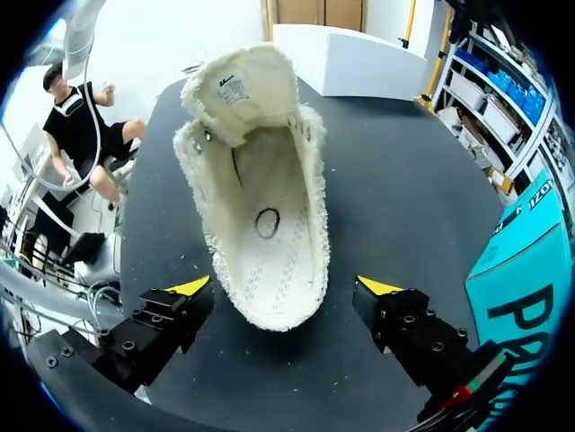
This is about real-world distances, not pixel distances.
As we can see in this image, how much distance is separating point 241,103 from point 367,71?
30.8cm

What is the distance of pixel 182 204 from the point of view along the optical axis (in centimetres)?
19.5

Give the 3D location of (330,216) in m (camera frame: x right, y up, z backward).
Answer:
(0.042, -0.003, -0.188)

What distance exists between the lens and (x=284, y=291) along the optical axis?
139 mm

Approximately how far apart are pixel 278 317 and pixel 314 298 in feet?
0.085

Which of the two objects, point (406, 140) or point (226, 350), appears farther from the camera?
point (406, 140)

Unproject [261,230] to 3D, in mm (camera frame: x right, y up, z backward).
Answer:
(-24, -16, -170)

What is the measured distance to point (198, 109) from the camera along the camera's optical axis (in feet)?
0.361

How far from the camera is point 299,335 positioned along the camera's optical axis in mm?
134

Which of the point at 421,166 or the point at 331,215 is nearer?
the point at 331,215

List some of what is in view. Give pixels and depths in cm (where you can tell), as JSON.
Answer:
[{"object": "shoebox", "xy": [530, 280]}, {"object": "shoe", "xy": [256, 199], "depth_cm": 18.6}]

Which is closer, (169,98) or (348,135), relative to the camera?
(348,135)

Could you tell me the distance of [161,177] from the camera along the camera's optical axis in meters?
0.217

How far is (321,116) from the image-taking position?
278mm

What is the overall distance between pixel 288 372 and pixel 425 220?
0.214 metres

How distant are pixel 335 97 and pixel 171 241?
0.365 metres

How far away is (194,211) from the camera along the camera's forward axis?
19.1 centimetres

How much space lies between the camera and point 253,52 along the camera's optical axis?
0.329 ft
